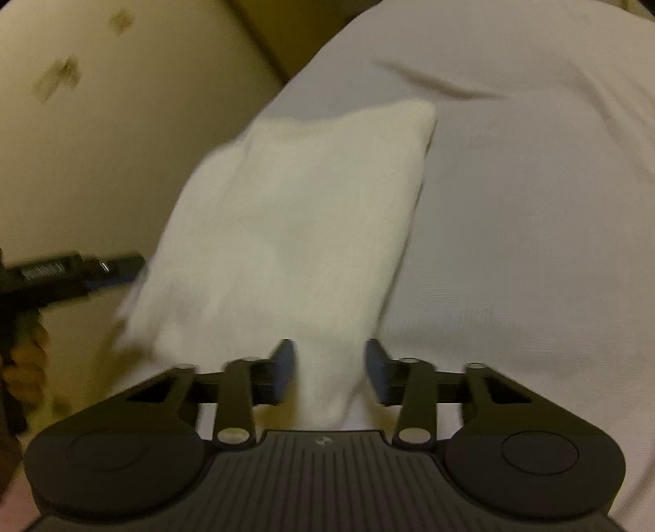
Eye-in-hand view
The estimated depth of the surface at (x=265, y=229) from the camera is 240 millimeters.
The depth at the surface at (x=277, y=27) is 1032 millimeters.
The surface at (x=322, y=85) is at a depth of 393 millimeters.
The surface at (x=567, y=212) sits 172 millimeters from the camera.
A string stretched from the surface at (x=265, y=229) to the surface at (x=533, y=99) would measure 308 millimeters.
The camera is separated from the surface at (x=135, y=432) by 49 millimeters.
Going straight from the surface at (x=567, y=212) to the surface at (x=85, y=338) covers 1413 millimeters.
